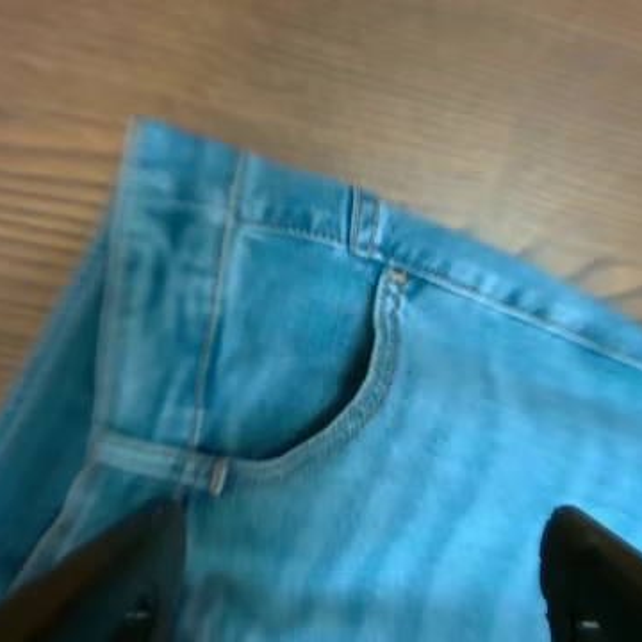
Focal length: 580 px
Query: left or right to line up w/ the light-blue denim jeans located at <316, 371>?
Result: left
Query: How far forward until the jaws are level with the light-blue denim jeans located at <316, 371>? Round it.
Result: 12 cm
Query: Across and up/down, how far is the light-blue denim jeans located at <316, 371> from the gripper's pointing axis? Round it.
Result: left by 2 cm, down by 4 cm
